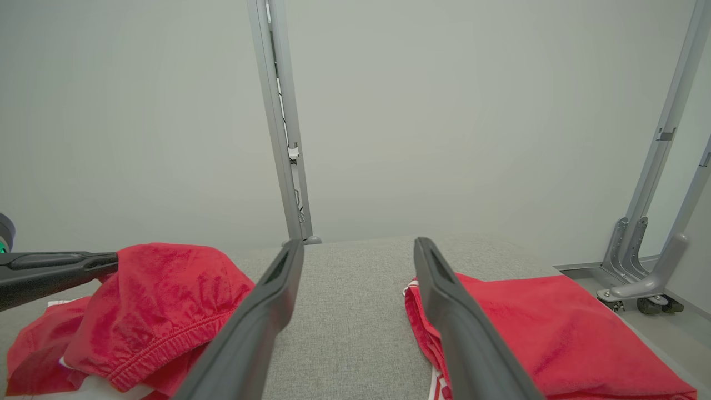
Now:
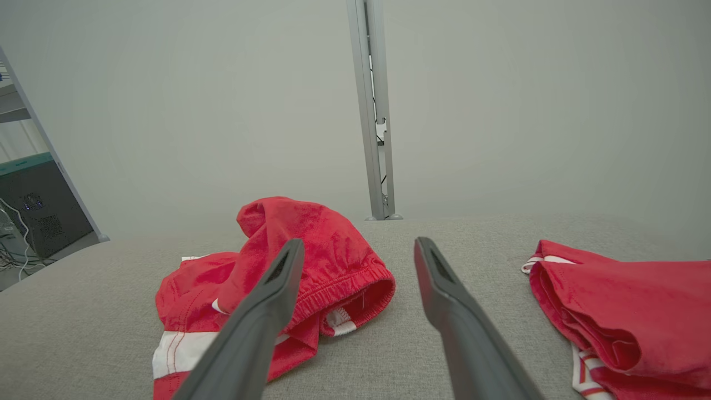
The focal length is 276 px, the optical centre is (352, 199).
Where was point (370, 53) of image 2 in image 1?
[277, 78]
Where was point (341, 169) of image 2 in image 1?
[254, 191]
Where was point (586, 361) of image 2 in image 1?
[440, 380]
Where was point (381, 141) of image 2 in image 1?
[293, 160]
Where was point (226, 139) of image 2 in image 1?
[120, 158]
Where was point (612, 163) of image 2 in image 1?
[496, 186]
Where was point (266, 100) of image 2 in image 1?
[169, 118]
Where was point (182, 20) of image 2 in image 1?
[69, 26]
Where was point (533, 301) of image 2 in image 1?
[407, 324]
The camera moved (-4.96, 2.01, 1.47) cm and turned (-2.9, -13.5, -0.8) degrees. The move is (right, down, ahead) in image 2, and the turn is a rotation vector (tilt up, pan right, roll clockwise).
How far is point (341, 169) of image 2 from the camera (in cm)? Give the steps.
In image 1: (254, 191)
Lens distortion: small
Without the rotation = (254, 191) rotated by (2.9, 13.5, 0.8) degrees = (323, 177)
Shift in x = 323 - 341 = -18 px
Pixels from centre = 323 - 352 = -29 px
Depth = (focal length * move right - pixels from centre * move ahead) / shift = (276 * (-4.96) - (-29) * 1.47) / (-18) = (-1368.96 - (-42.63)) / (-18) = -1326.33 / (-18) = 73.7 cm
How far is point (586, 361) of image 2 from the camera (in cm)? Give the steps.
In image 1: (440, 380)
Lens distortion: too large to triangulate
Depth by eye ≈ 19.0 cm
